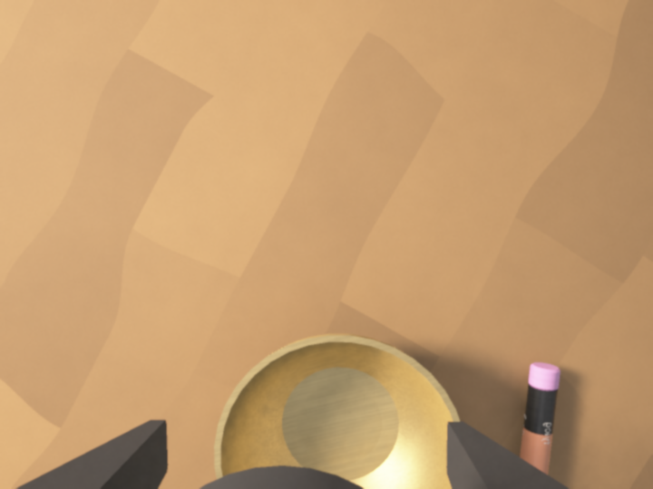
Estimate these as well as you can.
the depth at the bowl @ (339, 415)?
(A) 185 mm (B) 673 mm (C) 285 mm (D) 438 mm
(C) 285 mm

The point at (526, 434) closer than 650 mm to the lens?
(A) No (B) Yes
(B) Yes

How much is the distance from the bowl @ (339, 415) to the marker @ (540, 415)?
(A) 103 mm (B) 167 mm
(A) 103 mm

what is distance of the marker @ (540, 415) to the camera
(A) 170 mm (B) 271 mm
(B) 271 mm

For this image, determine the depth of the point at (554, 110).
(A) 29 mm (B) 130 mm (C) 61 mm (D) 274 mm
(D) 274 mm

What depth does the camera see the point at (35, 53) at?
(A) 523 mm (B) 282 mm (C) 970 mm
(B) 282 mm

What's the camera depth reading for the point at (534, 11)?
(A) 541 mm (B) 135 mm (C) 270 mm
(C) 270 mm

